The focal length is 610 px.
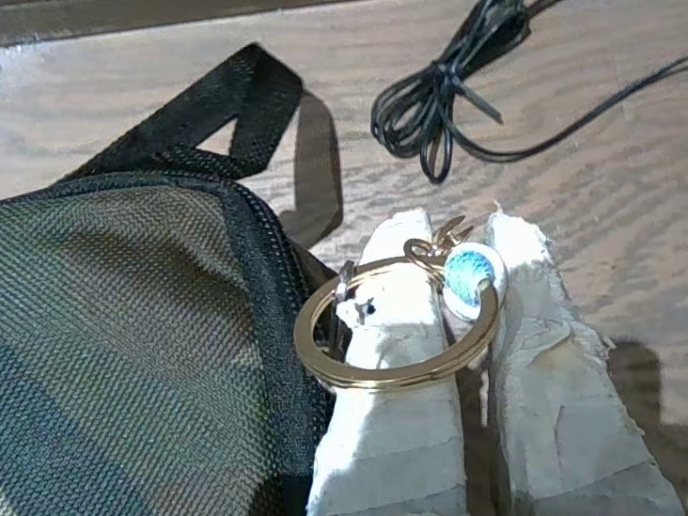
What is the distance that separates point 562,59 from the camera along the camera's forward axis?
0.33 meters

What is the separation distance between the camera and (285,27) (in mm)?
365

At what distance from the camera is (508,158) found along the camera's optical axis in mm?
323

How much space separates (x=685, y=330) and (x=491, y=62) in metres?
0.18

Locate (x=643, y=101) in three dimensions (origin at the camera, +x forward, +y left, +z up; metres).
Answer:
(0.317, -0.166, 0.086)

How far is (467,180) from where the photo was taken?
325 millimetres

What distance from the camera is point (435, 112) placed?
1.071 ft

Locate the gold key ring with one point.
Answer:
[397, 331]

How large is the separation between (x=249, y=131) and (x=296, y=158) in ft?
0.10

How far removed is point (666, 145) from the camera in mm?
309

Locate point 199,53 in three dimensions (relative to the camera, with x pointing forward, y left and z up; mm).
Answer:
(370, 84, 122)

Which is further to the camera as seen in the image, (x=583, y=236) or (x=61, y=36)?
(x=61, y=36)

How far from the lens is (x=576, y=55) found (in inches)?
13.03

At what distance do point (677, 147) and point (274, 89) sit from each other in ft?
0.74

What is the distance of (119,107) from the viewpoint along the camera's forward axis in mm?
369

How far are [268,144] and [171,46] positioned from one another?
90 mm

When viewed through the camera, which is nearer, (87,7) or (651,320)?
(651,320)
